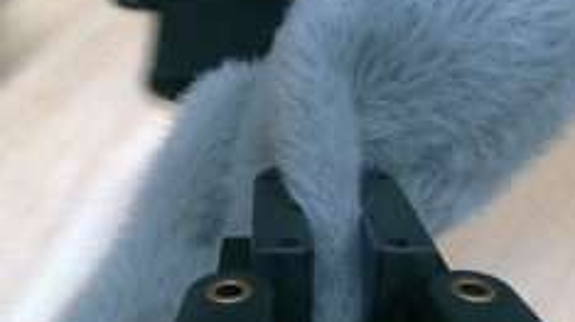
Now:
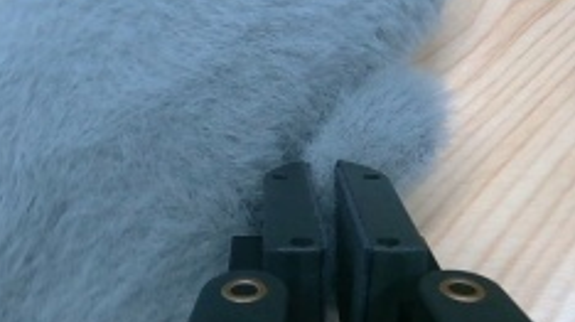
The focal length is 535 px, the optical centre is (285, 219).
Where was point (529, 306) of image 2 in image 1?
[50, 114]
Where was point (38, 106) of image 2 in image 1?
out of view
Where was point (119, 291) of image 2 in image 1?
out of view
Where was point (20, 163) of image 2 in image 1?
out of view
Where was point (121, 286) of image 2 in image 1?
out of view
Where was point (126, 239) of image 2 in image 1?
out of view
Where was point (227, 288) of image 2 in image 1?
on the gripper
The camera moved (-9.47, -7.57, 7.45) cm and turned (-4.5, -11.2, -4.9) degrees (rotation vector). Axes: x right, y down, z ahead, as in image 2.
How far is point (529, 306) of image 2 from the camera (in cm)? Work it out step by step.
Match in image 1: (50, 114)
Lens distortion: small
Without the rotation = (50, 114) rotated by (4.5, 11.2, 4.9) degrees = (174, 63)
Shift in x = 174 - 529 = -355 px
Pixels from centre = 174 - 285 = -111 px
Depth = (focal length * move right - pixels from centre * move ahead) / shift = (535 * (-9.47) - (-111) * 7.45) / (-355) = (-5066.45 - (-826.95)) / (-355) = -4239.5 / (-355) = 11.9 cm
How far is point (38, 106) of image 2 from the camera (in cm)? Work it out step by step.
Match in image 1: out of view, so can't triangulate
Estimated depth: about 12.1 cm
